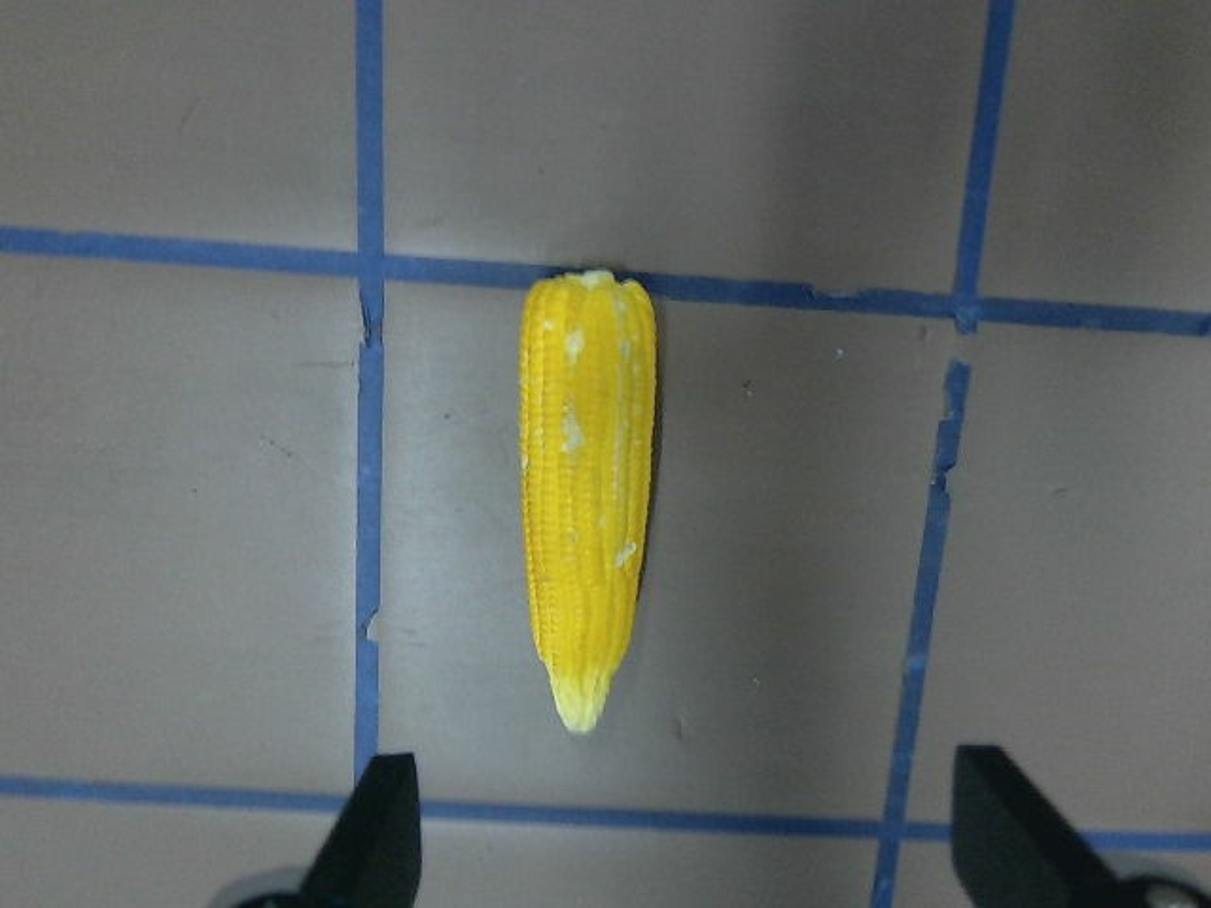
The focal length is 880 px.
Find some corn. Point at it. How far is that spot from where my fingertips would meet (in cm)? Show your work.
Where the fingertips would meet: pixel (678, 771), depth: about 16.0 cm
Corn: pixel (587, 420), depth: about 29.4 cm
Ahead = object depth - fingertip depth = 29.4 - 16.0 = 13.4 cm
Right of the fingertips: about -2.1 cm
Down from the fingertips: about -6.9 cm
Straight-line distance = sqrt(ahead^2 + right^2 + down^2) = sqrt(13.4^2 + (-2.1)^2 + (-6.9)^2) = 15.2 cm
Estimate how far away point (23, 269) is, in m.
0.32
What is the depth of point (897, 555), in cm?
34.7
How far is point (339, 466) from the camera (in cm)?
33.4
